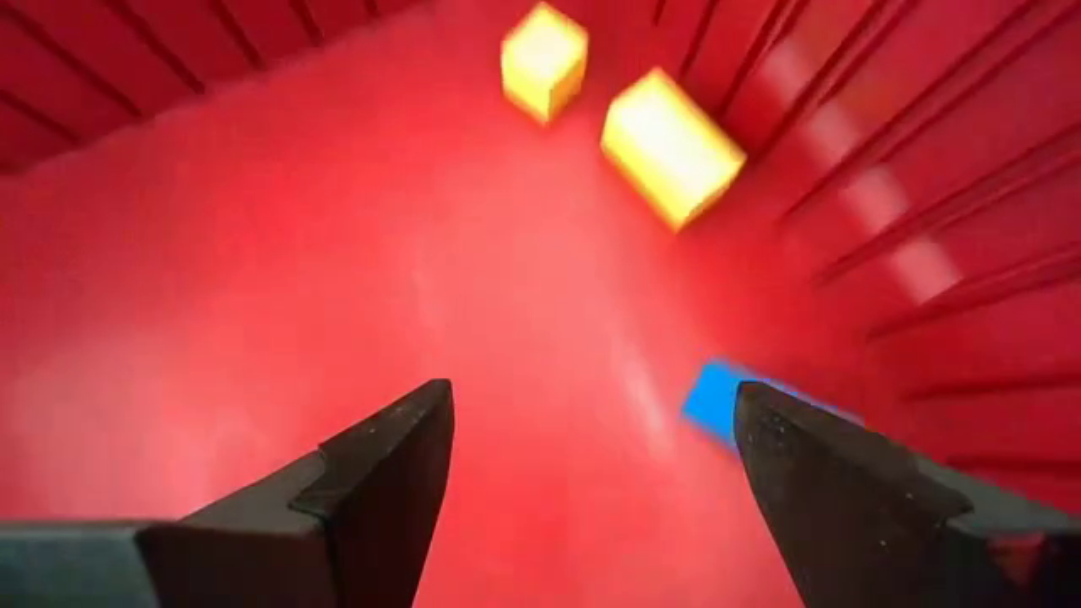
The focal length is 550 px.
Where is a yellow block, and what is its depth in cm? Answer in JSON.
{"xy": [669, 151], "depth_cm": 24.0}
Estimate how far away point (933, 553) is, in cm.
5.9
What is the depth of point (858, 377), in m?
0.24
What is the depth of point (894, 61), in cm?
18.0
